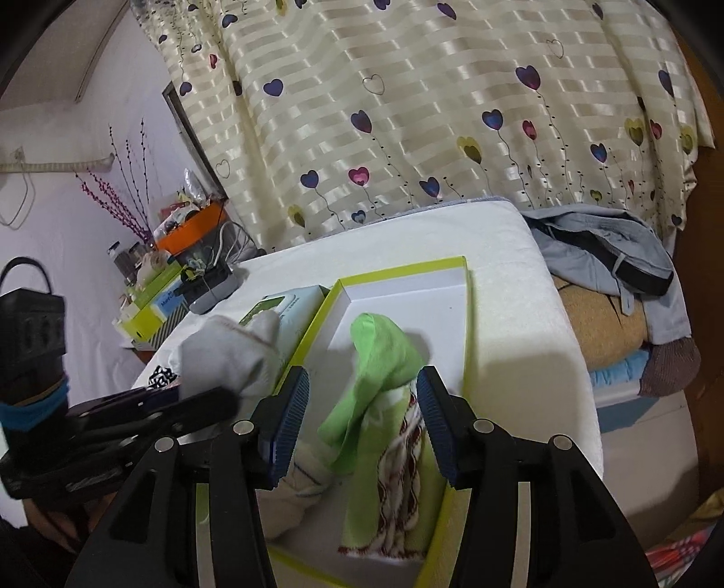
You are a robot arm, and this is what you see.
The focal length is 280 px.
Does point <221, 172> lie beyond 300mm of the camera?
yes
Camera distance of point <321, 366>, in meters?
around 0.274m
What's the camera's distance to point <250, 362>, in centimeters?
around 14.6cm
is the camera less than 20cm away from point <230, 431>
yes
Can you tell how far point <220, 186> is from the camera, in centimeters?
around 86.2cm
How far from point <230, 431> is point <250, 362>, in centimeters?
around 7.9cm
